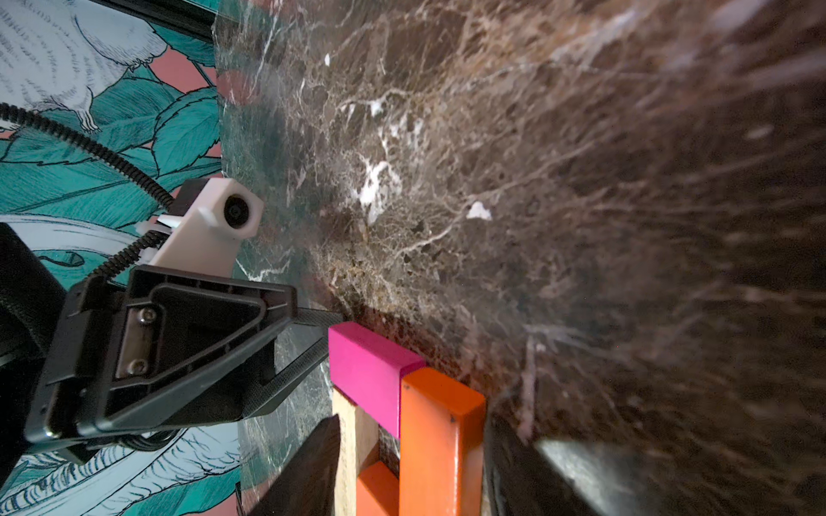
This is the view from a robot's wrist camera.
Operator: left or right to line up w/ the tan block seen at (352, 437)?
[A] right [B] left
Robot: B
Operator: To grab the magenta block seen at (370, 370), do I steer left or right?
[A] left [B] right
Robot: A
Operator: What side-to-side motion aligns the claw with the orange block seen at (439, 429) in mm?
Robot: 10mm right
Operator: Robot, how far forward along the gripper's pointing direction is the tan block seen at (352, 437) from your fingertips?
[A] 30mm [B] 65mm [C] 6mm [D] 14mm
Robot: A
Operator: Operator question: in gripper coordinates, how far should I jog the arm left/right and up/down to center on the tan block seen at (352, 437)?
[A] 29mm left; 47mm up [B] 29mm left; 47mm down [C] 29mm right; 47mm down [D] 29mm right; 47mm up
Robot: B
